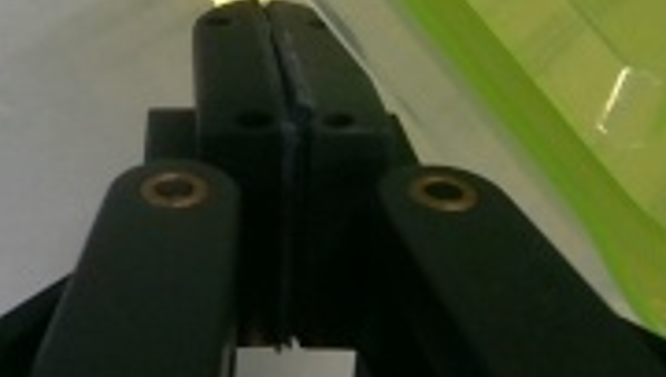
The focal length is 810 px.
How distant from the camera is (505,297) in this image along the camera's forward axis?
0.066m

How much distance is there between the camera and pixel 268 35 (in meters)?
0.103

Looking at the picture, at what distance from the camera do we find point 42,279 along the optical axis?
10.8cm

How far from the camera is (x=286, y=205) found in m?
0.084

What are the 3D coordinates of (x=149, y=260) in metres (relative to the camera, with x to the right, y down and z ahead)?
(-0.015, 0.006, 0.066)

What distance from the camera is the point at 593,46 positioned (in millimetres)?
175

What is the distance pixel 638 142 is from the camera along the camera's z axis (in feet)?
0.572

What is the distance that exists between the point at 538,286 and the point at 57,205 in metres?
0.071

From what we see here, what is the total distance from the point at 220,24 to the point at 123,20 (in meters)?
0.028

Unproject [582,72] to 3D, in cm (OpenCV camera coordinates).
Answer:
(5.0, -2.4, 17.1)

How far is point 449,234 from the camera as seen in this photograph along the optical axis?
0.240 ft

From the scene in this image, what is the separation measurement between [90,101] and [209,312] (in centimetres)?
6.7

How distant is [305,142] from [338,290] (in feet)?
0.052

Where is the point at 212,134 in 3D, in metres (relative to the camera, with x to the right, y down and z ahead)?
(-0.012, -0.005, 0.081)

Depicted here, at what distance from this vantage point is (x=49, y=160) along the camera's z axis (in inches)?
4.45

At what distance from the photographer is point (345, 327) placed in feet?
0.288
